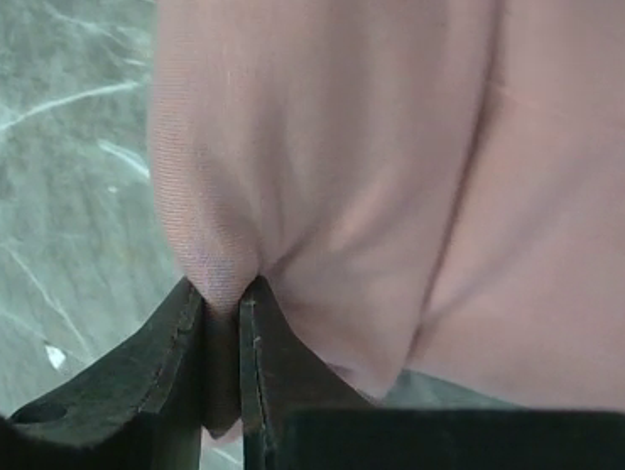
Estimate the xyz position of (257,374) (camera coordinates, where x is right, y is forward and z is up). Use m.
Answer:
(-0.008, 0.090, -0.019)

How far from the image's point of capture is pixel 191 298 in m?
0.13

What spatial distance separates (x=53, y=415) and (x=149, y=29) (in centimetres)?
15.2

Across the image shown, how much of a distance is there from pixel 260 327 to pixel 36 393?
170 mm

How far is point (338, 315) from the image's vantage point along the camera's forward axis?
149 millimetres

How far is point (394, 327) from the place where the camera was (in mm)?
155

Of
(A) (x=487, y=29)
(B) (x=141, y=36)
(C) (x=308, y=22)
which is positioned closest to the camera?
(C) (x=308, y=22)

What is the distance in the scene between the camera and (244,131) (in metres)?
0.12

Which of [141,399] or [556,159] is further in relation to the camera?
[556,159]

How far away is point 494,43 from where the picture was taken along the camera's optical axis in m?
0.15

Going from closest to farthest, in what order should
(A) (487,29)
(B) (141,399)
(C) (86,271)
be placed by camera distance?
(B) (141,399)
(A) (487,29)
(C) (86,271)

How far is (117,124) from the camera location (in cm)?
20.8

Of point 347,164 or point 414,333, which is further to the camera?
point 414,333

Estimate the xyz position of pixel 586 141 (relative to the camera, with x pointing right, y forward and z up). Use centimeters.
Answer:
(5.8, 14.5, 2.0)

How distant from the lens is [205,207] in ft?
0.42

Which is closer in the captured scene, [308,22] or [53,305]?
[308,22]

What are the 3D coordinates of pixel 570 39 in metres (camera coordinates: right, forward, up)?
(0.054, 0.143, 0.041)

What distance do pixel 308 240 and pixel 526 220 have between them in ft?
0.16

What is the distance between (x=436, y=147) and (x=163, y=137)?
2.30 inches

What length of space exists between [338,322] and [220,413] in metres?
0.03

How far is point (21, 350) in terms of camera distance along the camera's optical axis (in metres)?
0.24

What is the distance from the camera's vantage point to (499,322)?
0.515 ft

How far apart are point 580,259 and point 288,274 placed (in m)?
0.06
